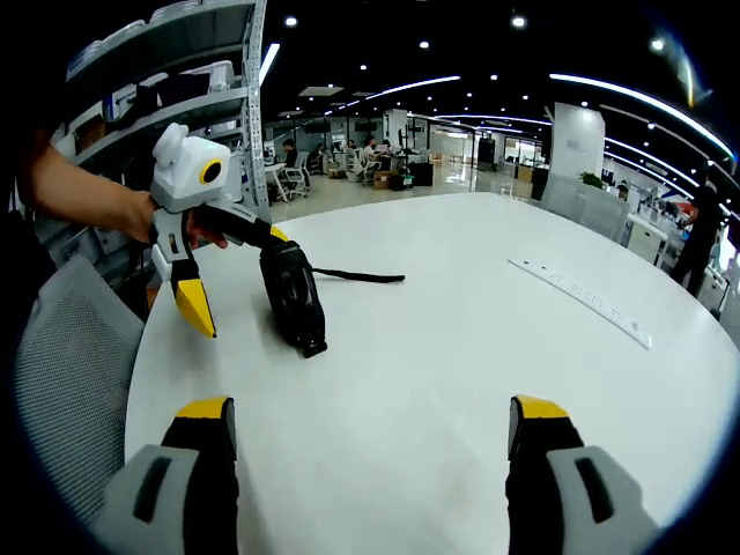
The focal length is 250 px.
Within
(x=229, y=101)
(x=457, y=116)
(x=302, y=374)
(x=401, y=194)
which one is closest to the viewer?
(x=302, y=374)

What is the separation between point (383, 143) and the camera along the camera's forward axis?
15.918 feet

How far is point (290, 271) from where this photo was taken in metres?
0.204

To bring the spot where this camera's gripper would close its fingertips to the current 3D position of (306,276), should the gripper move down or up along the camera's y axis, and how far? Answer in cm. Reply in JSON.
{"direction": "up", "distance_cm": 6.9}

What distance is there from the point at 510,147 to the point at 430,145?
2.092m

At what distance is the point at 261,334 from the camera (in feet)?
0.785

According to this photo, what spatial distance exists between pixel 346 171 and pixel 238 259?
210.35 inches

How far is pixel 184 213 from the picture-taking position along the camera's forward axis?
0.178 metres

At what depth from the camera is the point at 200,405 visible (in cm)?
7.8

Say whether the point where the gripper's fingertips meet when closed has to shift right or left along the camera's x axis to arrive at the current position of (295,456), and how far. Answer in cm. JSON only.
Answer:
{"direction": "left", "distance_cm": 5.9}

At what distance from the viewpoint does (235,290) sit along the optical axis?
0.312 metres

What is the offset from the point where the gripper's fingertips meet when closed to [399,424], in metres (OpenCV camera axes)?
(0.014, 0.041, 0.033)

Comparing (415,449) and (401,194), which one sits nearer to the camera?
(415,449)

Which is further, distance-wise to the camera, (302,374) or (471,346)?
(471,346)

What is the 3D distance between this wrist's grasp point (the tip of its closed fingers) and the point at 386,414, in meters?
0.055

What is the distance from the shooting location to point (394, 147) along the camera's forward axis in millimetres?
4746

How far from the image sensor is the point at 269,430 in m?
0.150

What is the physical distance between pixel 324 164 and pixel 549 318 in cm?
624.9

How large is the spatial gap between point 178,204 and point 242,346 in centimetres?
15.7

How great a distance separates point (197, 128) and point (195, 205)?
1347 millimetres

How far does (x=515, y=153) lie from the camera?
470.1 cm

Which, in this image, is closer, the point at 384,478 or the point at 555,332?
the point at 384,478

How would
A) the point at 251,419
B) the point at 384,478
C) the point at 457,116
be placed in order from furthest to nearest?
the point at 457,116 → the point at 251,419 → the point at 384,478

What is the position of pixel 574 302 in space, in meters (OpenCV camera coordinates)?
(0.294, 0.025, 0.271)

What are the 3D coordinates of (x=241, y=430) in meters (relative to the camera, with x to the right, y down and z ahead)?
(-0.104, 0.114, 0.145)

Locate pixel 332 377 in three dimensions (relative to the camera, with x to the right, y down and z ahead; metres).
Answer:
(-0.036, 0.079, 0.197)

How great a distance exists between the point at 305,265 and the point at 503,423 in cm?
21.4
